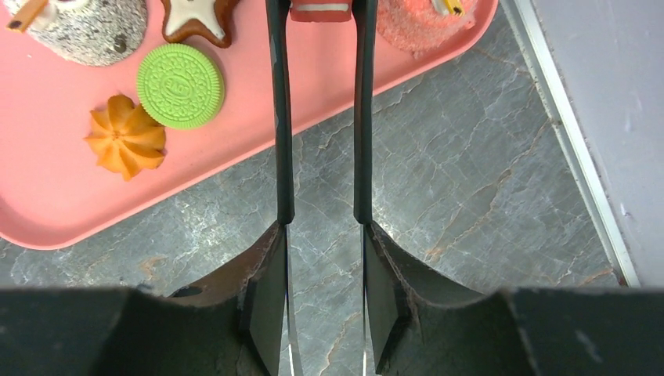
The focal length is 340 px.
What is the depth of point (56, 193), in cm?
19.4
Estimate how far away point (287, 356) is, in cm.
23.2
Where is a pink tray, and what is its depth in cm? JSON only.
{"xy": [65, 199], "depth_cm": 19.5}
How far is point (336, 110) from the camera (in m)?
0.181
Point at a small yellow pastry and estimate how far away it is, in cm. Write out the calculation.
Pixel: (125, 141)
Opposite edges: (107, 102), (142, 168)
Span in the image = sqrt((142 - 107)^2 + (168 - 102)^2) = 75 px
Actual span ≈ 3.8 cm
Depth = focal length * actual span / span in the image = 340 * 3.8 / 75 = 17.2 cm
